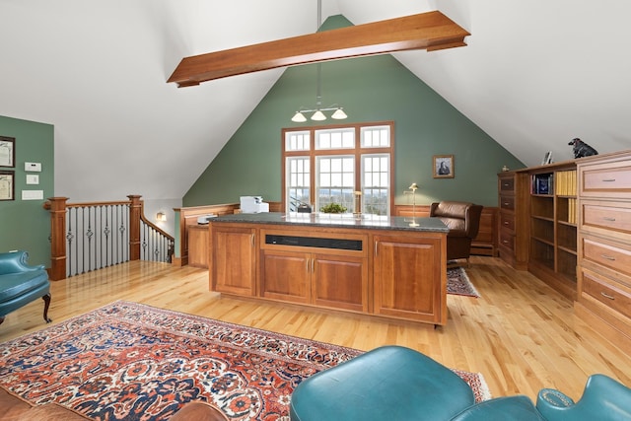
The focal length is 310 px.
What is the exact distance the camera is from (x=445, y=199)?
6.00m

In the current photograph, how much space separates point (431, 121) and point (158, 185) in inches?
233

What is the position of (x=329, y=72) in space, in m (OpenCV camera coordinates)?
(0.30, -2.94, 6.50)

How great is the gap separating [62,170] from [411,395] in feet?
19.2

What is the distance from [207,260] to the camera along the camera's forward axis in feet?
16.2

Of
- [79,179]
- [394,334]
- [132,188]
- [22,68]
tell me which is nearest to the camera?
[394,334]

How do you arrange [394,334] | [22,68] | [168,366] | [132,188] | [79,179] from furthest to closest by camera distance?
[132,188]
[79,179]
[22,68]
[394,334]
[168,366]

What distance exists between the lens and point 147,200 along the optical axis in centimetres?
684

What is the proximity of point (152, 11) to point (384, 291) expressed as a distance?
404 cm

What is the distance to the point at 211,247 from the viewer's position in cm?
346

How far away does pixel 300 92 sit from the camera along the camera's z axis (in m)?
6.71

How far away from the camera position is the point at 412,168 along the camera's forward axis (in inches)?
242

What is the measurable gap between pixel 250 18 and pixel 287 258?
3.61 metres

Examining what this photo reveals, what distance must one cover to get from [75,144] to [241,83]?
290 centimetres

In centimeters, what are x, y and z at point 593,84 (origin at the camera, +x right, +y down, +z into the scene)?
(241, -110, 265)

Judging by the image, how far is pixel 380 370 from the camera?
3.78 ft

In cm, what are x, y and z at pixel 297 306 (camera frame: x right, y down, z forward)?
(-19, 100, 320)

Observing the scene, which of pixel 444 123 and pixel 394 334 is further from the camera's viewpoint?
pixel 444 123

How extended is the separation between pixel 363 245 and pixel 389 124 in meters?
4.14

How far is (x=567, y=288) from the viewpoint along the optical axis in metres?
3.36

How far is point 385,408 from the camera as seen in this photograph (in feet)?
3.16

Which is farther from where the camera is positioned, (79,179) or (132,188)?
(132,188)

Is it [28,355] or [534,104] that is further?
[534,104]
